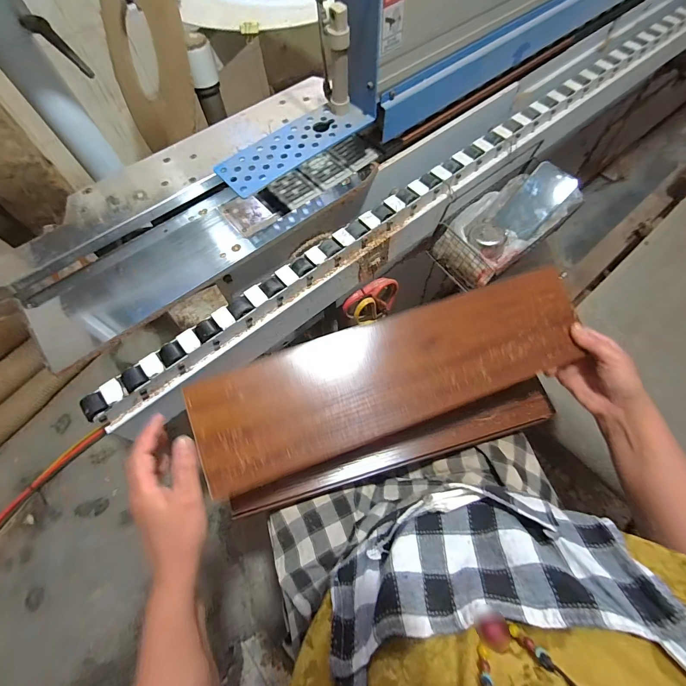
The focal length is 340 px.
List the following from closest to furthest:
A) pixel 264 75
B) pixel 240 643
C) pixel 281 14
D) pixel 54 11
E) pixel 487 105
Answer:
pixel 487 105 < pixel 281 14 < pixel 240 643 < pixel 54 11 < pixel 264 75

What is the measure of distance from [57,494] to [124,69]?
1.402 m

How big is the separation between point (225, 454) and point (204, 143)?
1.609 ft

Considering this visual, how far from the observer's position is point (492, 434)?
498 mm

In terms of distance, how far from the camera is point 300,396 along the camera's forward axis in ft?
1.220

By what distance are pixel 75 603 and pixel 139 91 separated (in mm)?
1589

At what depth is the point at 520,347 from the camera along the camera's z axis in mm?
411

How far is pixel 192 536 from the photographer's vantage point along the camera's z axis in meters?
0.320

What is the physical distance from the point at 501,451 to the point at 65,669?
1419 millimetres

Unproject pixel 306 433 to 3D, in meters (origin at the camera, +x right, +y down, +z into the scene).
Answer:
(-0.038, 0.096, 0.364)

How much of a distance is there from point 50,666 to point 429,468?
1.331m

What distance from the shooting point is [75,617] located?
1077 mm

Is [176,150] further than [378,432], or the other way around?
[176,150]

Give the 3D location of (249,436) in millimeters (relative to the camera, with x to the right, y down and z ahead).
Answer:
(-97, 97, 357)

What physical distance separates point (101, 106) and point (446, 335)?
2187 mm

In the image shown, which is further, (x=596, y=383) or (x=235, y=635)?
(x=235, y=635)

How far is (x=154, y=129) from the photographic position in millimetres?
1044

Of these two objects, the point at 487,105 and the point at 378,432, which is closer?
the point at 378,432

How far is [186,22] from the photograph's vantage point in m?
0.810

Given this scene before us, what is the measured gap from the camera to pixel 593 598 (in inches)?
8.63

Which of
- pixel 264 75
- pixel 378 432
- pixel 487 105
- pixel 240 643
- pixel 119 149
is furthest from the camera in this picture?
pixel 264 75

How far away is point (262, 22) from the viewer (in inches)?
34.77

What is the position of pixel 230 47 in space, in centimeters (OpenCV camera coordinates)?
(-28.6, -75.2, 87.6)
